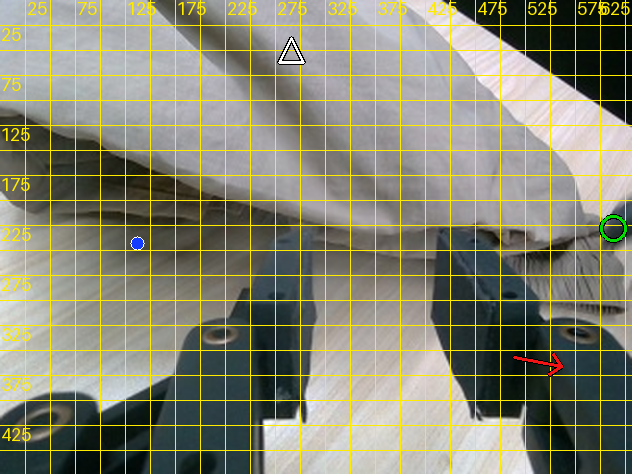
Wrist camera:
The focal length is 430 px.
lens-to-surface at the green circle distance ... 18.9cm
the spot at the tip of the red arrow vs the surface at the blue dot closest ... the spot at the tip of the red arrow
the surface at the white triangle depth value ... 16.9cm
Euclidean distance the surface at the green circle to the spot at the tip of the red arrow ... 16.3cm
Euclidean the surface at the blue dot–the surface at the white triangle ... 10.5cm
